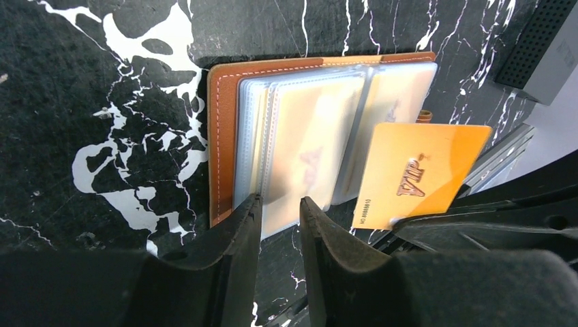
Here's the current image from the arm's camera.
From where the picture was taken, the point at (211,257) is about 7.2 cm away.
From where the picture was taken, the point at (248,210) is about 11.9 cm away.
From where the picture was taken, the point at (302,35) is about 13.2 cm away.
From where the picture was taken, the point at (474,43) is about 23.1 cm away.
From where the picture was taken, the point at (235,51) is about 11.7 cm away.
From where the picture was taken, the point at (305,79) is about 12.6 cm away.
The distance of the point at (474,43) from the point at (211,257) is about 26.1 cm.
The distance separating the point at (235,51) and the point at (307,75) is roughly 3.2 cm.
